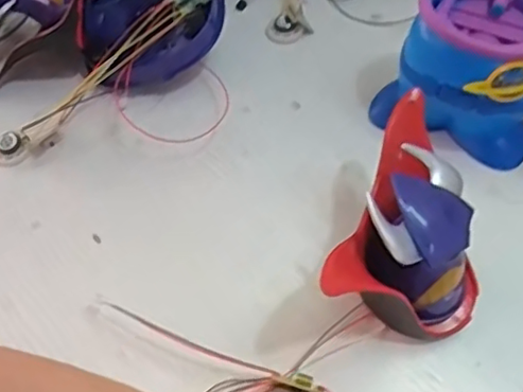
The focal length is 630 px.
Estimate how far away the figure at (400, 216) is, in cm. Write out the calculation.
Opposite edges: (420, 91), (327, 296)
True size ~ 11.3 cm
Size in the image = sqrt((420 - 327)**2 + (296 - 91)**2) = 225 px
Distance from the camera = focal length * true size / size in the image = 630 * 11.3 / 225 = 31.6 cm
